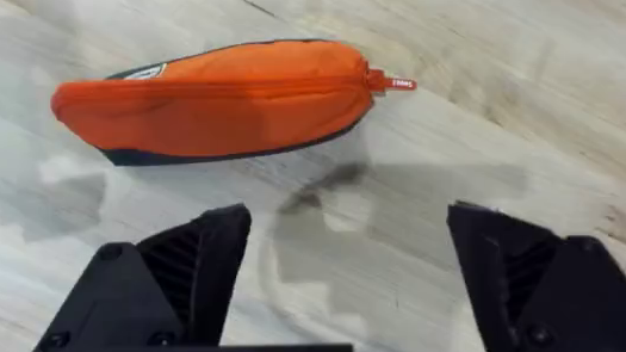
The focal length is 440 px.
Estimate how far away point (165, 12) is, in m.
0.377
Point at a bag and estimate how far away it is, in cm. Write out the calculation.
Position in the image: (254, 98)
Edge pixels: (226, 48), (243, 156)
Size in the image = √((243 - 226)² + (156 - 48)²) = 109 px
Actual size ≈ 8.2 cm
Depth = focal length × actual size / size in the image = 440 × 8.2 / 109 = 33.1 cm
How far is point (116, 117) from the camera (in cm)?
31.4
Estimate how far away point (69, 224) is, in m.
0.378
